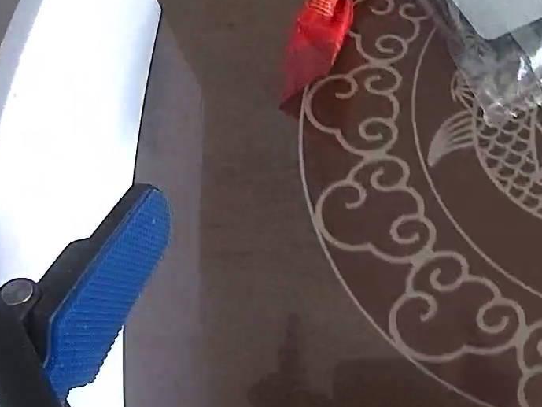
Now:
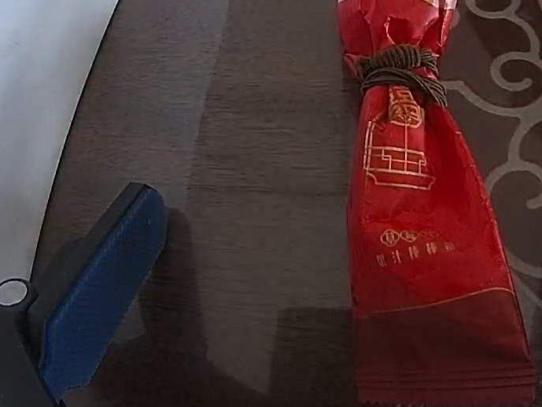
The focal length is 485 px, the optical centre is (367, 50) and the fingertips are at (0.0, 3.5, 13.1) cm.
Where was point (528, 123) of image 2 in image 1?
[418, 265]
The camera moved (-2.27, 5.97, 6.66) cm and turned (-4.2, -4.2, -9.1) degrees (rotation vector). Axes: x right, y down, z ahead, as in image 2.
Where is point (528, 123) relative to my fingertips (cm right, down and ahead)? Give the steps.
Match in image 1: (418, 265)
Lens distortion: too large to triangulate
Estimated depth ≈ 12.9 cm
Right of the camera ≈ 4.5 cm
Down from the camera ≈ 2.0 cm
From the fingertips = (right, down, depth) - fingertips = (4.5, 2.0, 12.9) - (0.0, 3.5, 13.1) = (4.5, -1.5, -0.2) cm
Would closing now pinch that exact spot? maybe
